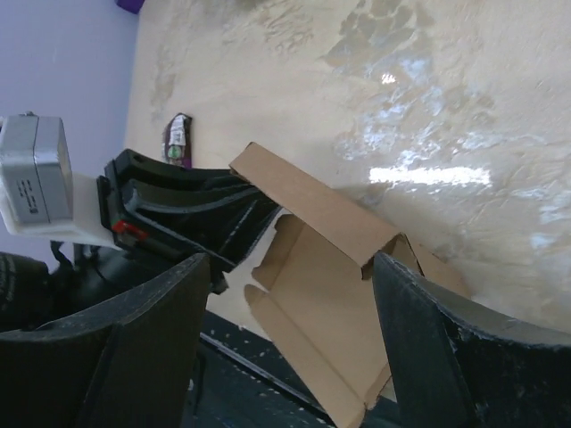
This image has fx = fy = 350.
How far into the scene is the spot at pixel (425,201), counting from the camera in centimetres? 24.0 cm.
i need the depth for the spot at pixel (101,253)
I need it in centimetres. 23.0 cm.
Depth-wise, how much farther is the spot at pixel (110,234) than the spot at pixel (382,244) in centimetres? 4.6 cm.
